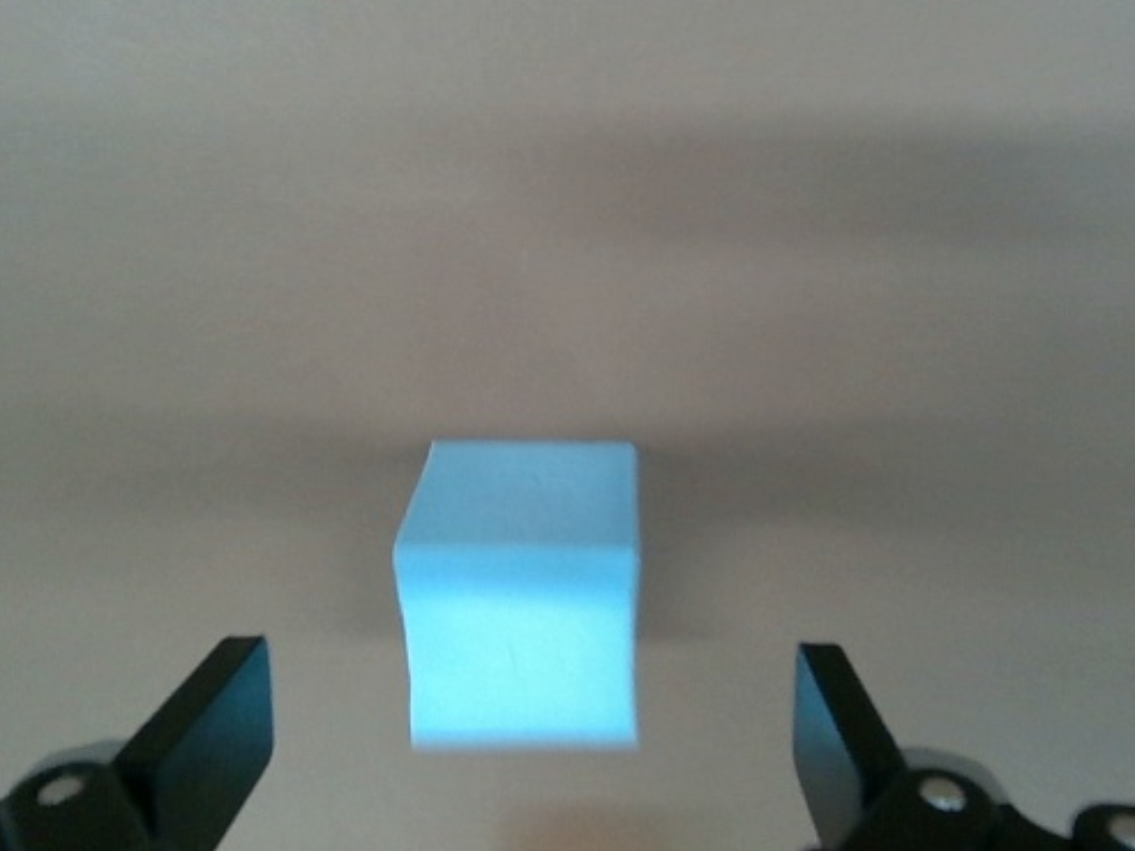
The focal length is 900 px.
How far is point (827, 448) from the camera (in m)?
0.28
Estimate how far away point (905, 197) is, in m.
0.25
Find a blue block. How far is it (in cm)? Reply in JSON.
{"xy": [515, 547], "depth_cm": 22.5}
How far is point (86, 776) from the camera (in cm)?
10.9
